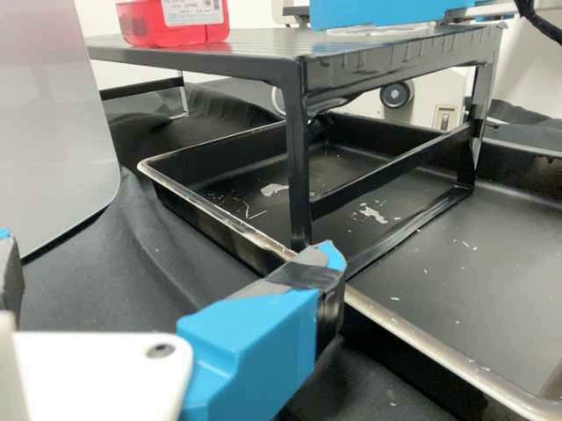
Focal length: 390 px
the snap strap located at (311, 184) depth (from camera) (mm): not found
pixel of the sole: sole not found
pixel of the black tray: (202, 210)
